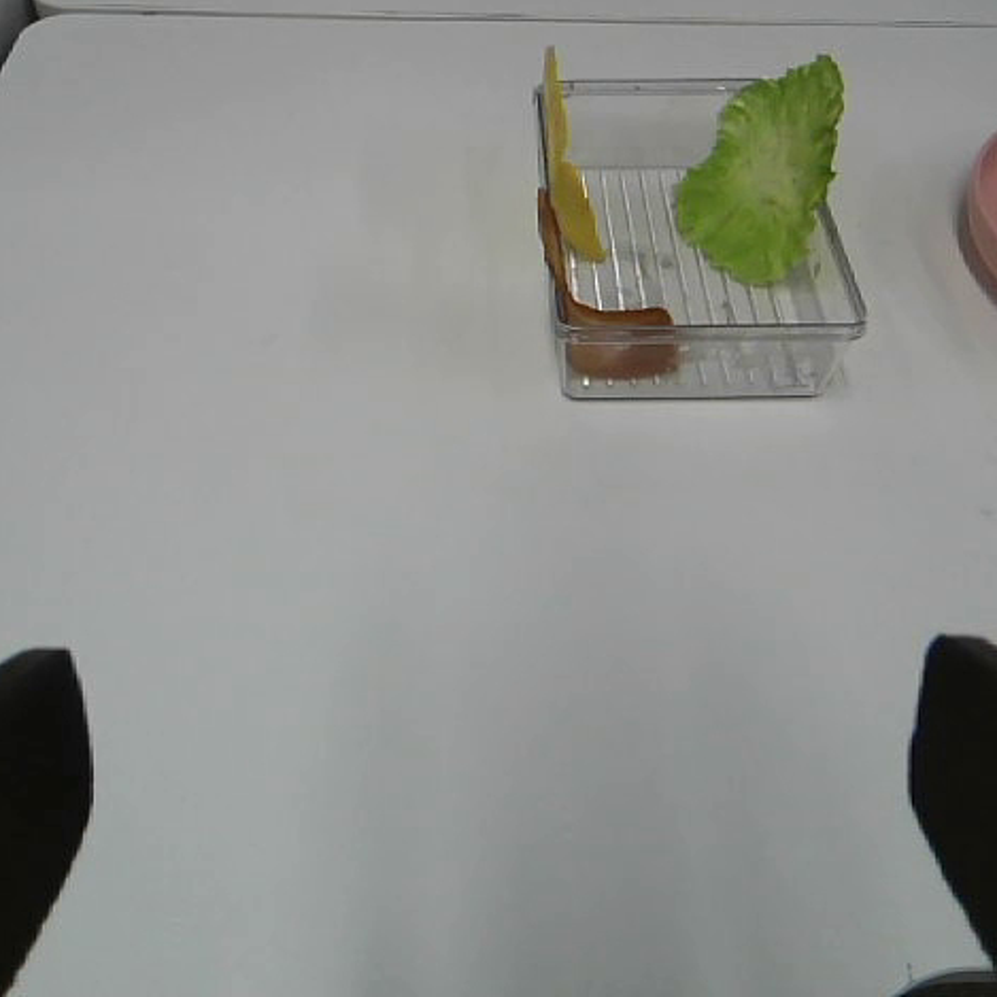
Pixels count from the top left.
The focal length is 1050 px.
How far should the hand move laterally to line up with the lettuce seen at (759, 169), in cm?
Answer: Probably 13.2 cm right.
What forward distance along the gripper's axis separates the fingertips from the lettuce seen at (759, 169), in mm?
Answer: Estimated 421 mm.
